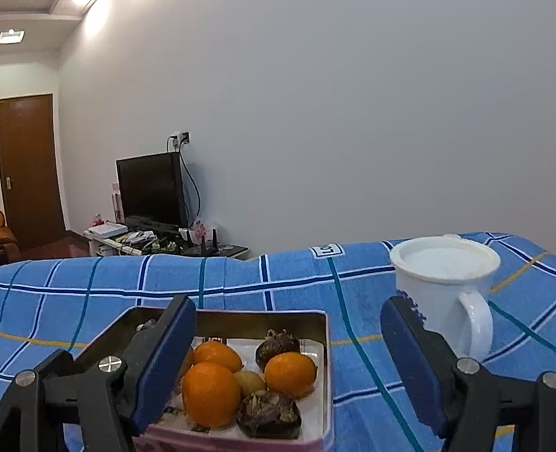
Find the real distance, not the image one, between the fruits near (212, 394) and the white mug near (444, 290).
The distance is about 18.2 cm.

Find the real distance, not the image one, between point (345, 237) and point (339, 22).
The distance is about 93.0 cm.

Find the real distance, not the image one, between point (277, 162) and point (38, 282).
The distance is about 122.5 cm.

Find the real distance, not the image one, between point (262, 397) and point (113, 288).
The distance is about 25.8 cm.

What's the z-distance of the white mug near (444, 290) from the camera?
Close to 21.2 cm.

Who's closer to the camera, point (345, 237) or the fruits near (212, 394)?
The fruits near (212, 394) is closer.

